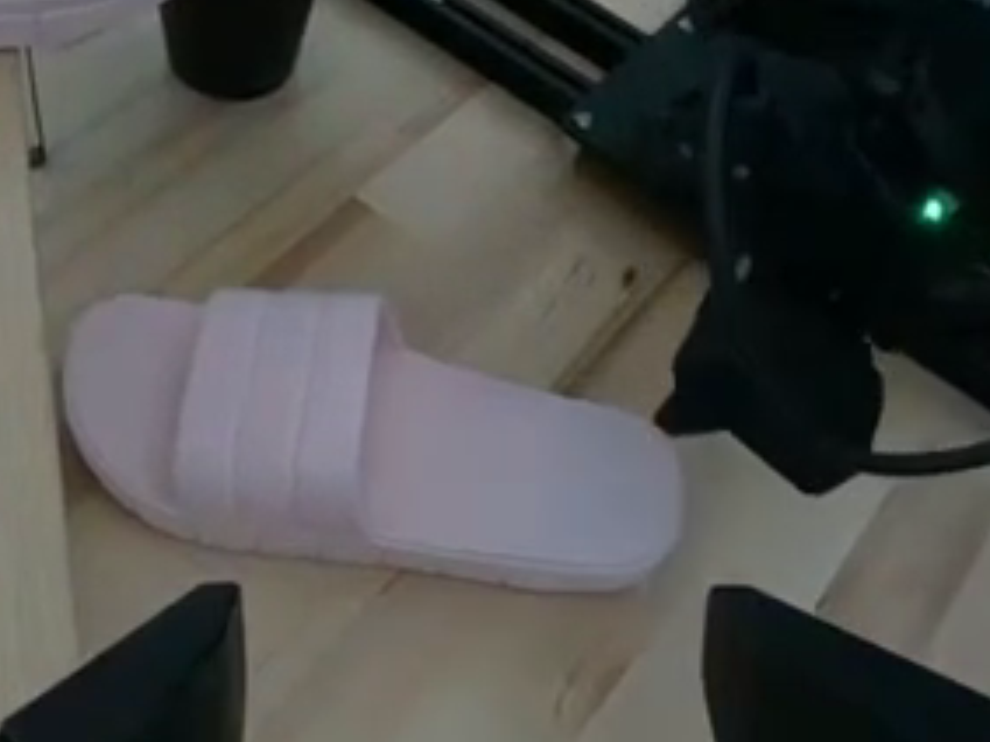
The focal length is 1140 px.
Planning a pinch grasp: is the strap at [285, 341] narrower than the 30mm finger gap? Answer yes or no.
No
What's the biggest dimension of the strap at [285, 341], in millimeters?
Probably 101mm.
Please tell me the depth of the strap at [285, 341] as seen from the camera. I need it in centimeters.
Somewhere near 43.5cm.
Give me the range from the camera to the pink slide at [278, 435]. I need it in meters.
Roughly 0.419m from the viewpoint.
